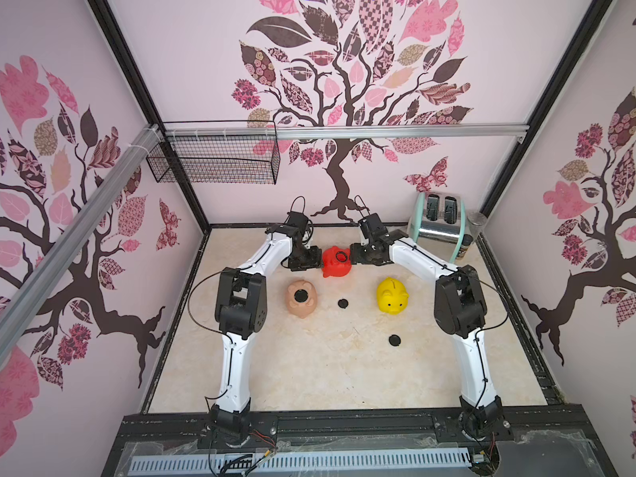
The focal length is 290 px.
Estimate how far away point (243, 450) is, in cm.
72.4
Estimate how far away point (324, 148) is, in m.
1.025
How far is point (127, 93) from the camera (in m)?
0.805
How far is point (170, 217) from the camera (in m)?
1.015
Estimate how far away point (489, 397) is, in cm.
64.4
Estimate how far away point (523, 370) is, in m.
0.857
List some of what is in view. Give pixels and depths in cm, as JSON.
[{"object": "peach piggy bank", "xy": [301, 297], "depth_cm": 90.8}, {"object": "black plug", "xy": [301, 295], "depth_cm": 91.3}, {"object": "mint chrome toaster", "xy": [443, 215], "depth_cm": 100.3}, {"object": "white slotted cable duct", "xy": [311, 459], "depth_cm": 71.4}, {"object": "black base frame", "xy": [502, 442], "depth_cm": 73.7}, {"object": "black wire basket", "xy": [243, 160], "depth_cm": 81.5}]
